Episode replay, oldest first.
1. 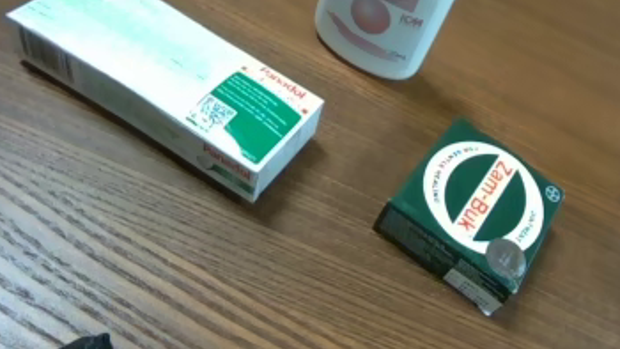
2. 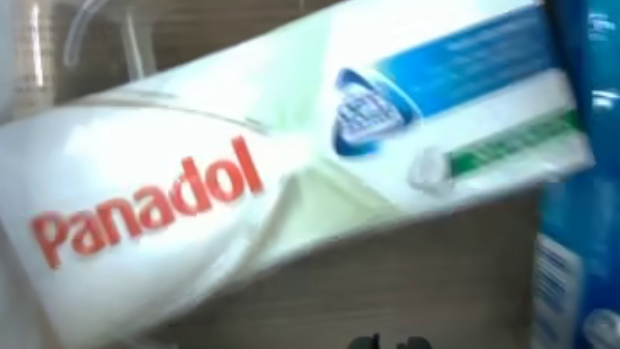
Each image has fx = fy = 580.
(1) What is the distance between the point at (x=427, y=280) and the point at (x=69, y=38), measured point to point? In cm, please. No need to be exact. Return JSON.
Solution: {"answer_cm": 12}
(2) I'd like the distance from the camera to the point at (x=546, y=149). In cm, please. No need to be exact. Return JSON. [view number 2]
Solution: {"answer_cm": 12}
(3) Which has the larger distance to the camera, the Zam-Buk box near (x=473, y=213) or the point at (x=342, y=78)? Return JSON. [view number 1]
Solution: {"answer": "point at (x=342, y=78)"}
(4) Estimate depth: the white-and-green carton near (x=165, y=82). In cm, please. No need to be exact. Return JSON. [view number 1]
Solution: {"answer_cm": 24}
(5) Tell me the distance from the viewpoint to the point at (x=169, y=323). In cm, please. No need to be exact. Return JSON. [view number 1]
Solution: {"answer_cm": 21}
